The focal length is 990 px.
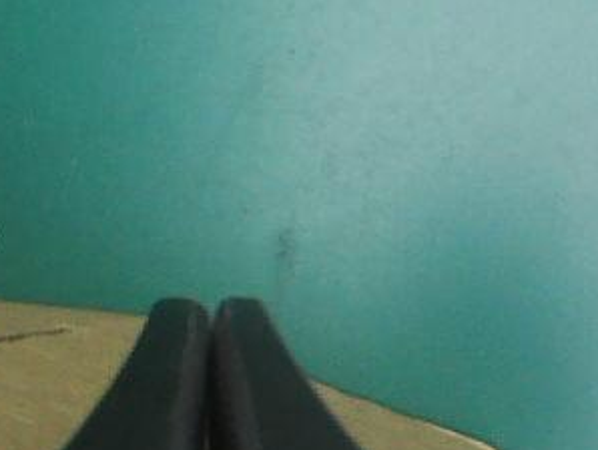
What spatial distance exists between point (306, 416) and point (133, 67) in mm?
227

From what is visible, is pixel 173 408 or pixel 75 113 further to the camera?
pixel 75 113

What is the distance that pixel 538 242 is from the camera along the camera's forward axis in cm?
28.3

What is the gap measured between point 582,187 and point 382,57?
6.5cm

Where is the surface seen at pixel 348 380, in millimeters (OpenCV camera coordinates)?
(13, 44, 292)

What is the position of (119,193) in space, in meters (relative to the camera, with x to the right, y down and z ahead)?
(-0.056, -0.009, 0.305)

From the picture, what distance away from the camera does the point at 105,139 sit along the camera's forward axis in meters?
0.305

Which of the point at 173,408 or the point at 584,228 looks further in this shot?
the point at 584,228

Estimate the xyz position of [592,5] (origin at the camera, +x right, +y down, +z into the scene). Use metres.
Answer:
(0.081, -0.061, 0.280)

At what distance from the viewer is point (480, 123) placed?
28.6 cm

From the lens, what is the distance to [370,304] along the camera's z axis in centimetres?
29.1

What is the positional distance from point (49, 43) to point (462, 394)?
0.535ft

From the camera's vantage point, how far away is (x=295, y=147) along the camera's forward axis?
0.968ft

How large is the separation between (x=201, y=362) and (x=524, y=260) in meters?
0.194

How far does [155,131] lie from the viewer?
303 mm

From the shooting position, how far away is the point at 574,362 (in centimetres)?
28.1

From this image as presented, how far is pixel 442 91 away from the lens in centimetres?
28.8

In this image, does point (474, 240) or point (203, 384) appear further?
point (474, 240)

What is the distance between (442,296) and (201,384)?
19.4 centimetres

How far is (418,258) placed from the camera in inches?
11.36
